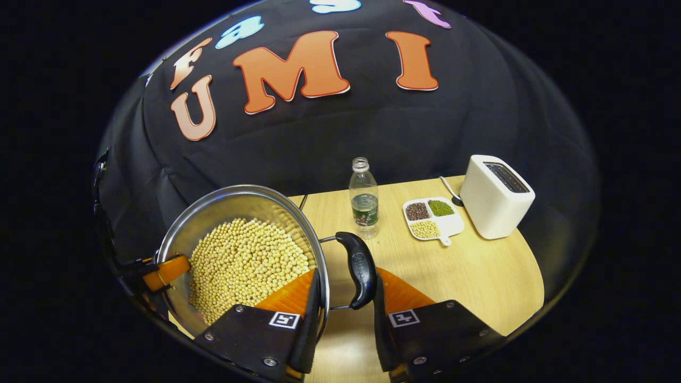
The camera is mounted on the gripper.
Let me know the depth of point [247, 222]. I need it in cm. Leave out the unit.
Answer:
23.0
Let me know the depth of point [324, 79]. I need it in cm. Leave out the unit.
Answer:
37.3
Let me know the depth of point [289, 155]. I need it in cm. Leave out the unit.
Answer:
54.8
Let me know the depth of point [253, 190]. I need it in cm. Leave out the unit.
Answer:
19.7
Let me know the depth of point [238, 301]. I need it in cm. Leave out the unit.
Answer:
14.3
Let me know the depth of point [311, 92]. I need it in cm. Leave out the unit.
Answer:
40.0
